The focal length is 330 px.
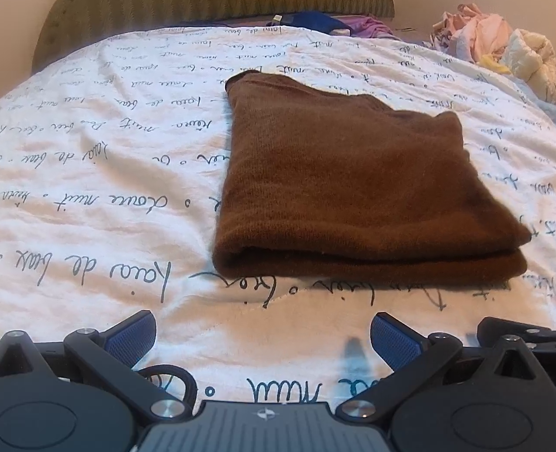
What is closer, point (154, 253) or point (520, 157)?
point (154, 253)

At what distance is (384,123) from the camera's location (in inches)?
10.87

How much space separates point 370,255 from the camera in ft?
0.57

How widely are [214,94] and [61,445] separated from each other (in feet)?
1.31

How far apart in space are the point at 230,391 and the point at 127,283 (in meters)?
0.09

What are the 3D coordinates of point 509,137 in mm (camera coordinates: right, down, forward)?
(325, -126, 358)

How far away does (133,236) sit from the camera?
200mm

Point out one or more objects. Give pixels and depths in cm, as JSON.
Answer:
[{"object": "brown knitted garment", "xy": [356, 181], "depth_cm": 21.0}, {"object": "white bedspread", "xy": [64, 189], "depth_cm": 22.9}]

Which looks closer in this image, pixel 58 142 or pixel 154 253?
pixel 154 253

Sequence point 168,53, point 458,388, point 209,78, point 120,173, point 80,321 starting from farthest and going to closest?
point 168,53, point 209,78, point 120,173, point 80,321, point 458,388

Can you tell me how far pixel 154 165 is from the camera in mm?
240

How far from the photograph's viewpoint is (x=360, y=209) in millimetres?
198

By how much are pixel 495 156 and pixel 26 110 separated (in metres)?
0.62

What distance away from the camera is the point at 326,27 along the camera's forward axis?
0.96 meters

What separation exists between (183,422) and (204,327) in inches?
4.30

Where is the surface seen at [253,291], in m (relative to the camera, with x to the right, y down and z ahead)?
(-0.013, 0.036, 0.175)

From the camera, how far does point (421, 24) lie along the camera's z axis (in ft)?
5.74

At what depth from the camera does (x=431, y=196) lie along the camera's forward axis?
0.20 metres
